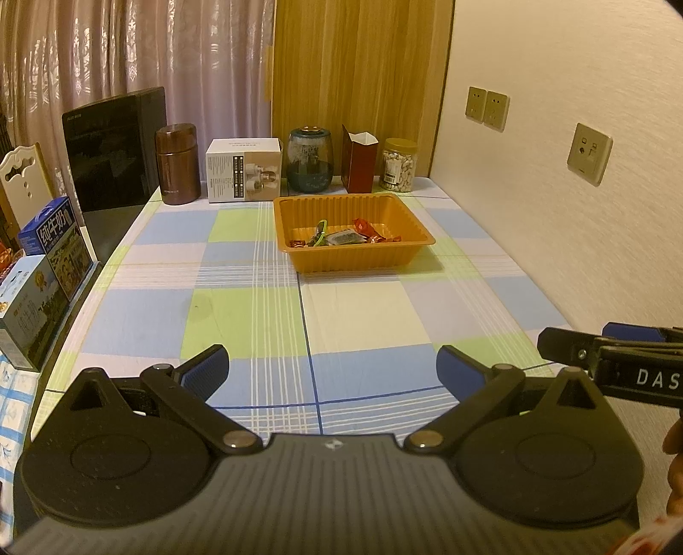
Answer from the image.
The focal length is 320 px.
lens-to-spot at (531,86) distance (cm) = 48.9
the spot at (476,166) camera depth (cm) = 74.3
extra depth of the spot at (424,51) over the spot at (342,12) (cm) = 9.9
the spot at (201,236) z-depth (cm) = 62.9
